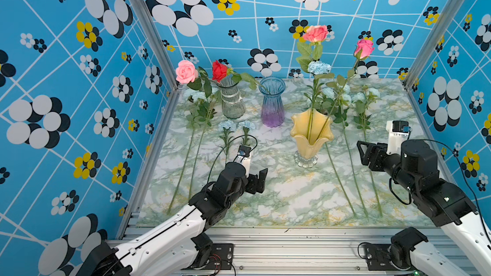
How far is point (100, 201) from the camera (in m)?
0.80
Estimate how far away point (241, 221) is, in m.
0.82
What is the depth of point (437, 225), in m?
0.51
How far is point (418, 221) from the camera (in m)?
0.82
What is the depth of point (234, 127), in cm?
104.1
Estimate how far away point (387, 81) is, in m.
1.24
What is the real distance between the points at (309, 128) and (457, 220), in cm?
48.4
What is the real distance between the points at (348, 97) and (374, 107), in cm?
14.3
